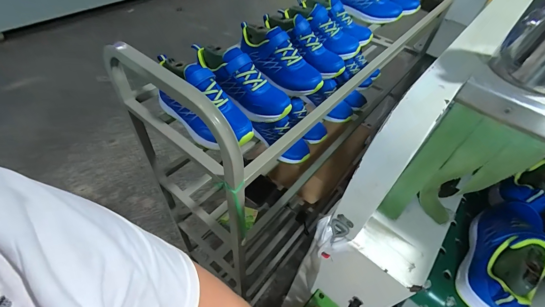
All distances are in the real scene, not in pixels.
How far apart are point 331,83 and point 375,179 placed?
569mm

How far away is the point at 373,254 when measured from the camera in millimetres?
363

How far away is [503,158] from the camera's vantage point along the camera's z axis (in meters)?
0.318

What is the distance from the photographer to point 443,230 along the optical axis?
0.394 metres

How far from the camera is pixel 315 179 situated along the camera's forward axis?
2.802 ft

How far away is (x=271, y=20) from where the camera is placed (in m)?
0.578

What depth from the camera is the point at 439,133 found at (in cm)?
35.3

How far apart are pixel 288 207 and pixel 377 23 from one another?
0.618m

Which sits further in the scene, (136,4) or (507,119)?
(136,4)

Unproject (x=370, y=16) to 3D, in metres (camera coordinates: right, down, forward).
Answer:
(0.288, -0.402, 0.781)

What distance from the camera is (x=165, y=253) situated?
257 mm

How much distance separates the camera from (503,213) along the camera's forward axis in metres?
0.429

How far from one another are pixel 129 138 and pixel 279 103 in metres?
1.690

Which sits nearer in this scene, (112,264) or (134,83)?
(112,264)

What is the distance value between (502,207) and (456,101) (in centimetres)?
25.1

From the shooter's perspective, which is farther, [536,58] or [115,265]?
[536,58]

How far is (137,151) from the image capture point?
5.689 feet

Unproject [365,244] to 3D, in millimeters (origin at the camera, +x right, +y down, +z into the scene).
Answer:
(130, 127, 370)

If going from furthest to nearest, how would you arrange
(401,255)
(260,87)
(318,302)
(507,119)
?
1. (318,302)
2. (260,87)
3. (401,255)
4. (507,119)

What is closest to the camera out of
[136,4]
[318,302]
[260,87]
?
[260,87]

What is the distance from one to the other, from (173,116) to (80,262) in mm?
315

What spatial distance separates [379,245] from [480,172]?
0.162 metres

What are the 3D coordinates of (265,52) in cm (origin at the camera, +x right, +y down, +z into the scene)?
(-1.3, -19.2, 50.8)
